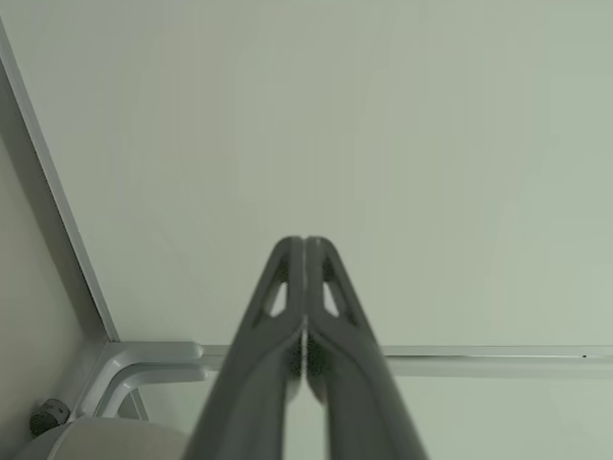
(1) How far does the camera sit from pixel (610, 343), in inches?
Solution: The depth is 33.9 inches.
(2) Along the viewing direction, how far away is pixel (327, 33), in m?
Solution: I'd say 0.591 meters.
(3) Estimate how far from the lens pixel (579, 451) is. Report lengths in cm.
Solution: It's roughly 105.2 centimeters from the lens.
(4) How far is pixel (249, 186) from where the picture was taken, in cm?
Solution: The camera is 72.2 centimeters from pixel (249, 186).
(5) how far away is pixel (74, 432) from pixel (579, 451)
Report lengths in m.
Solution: Around 0.987 meters, point to point.
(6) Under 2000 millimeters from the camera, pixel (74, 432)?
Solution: yep
